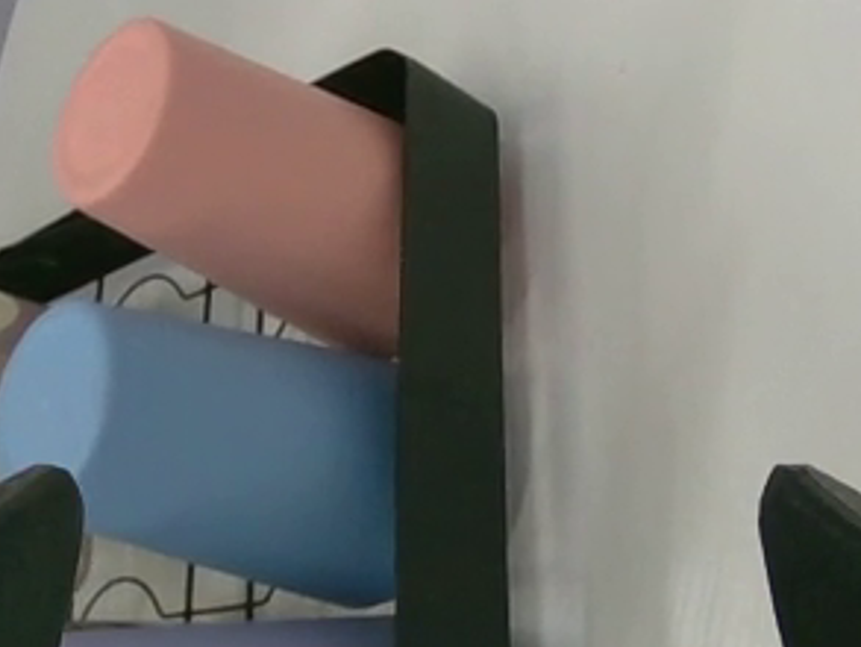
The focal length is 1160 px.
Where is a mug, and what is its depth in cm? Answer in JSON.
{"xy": [227, 451], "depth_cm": 31.7}
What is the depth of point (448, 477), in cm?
34.9
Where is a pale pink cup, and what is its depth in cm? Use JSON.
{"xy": [221, 160], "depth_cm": 33.3}
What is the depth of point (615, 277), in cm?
39.3
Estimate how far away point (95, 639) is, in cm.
28.8
